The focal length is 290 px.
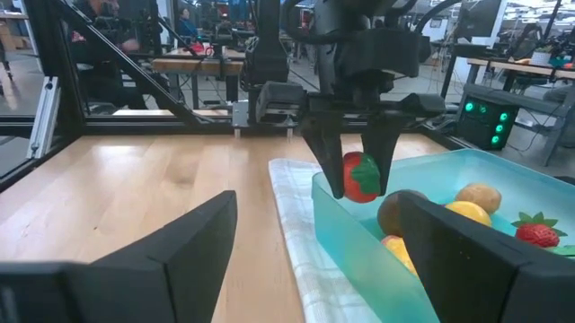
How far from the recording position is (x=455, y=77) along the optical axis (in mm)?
3925

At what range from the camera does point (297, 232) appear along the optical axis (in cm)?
30.3

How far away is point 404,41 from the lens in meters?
0.23

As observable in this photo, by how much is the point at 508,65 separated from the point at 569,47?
0.45m

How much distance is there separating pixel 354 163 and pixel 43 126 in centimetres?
50.6

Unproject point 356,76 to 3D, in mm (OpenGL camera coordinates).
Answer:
(61, 73, -257)

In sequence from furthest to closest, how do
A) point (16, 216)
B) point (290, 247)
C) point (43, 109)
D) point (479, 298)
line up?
point (43, 109) → point (16, 216) → point (290, 247) → point (479, 298)

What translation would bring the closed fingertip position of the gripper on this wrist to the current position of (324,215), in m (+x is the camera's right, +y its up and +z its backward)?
(0.025, -0.035, -0.162)

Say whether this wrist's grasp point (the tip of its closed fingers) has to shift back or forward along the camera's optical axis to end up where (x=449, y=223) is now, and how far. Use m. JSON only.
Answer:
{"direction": "back", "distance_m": 0.032}

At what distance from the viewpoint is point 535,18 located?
10.137 ft

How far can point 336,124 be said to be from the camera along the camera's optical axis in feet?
0.85

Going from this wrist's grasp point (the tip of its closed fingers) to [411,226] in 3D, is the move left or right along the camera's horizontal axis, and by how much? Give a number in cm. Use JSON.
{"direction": "right", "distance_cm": 3.0}

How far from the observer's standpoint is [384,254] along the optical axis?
0.20 metres

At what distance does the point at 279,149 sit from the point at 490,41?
3921mm

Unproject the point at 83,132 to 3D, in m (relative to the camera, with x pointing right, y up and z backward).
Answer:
(-0.389, 0.050, -0.548)

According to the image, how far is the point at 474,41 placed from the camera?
11.421 feet

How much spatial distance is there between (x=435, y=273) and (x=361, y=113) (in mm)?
204

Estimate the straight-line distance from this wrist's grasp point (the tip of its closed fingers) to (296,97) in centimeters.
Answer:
15.5

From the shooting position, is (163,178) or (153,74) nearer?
(163,178)

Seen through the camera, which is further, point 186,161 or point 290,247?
point 186,161

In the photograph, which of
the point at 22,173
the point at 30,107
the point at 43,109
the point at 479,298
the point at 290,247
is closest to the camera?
the point at 479,298

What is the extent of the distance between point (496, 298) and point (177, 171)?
0.43 m

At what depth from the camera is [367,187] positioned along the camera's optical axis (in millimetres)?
254

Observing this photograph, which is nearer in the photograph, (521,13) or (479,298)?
(479,298)

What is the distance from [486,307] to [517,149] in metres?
3.60

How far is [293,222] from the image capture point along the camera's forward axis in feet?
1.05

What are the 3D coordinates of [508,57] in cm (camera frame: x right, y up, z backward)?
(231.5, 105.4, -299.6)
